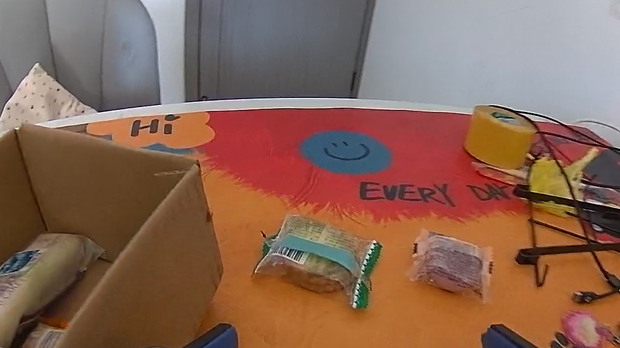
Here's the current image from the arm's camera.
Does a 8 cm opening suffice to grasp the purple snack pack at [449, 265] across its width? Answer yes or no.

Yes.

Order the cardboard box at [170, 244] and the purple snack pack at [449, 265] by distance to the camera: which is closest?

The nearer one is the cardboard box.

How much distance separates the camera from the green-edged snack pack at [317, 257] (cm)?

Maybe 25.4 cm.

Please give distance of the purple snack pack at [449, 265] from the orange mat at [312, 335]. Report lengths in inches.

Best guess: 4.0 in.

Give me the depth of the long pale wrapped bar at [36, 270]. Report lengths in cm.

About 16.6 cm.

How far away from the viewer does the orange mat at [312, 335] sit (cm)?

I'd estimate 23.4 cm.

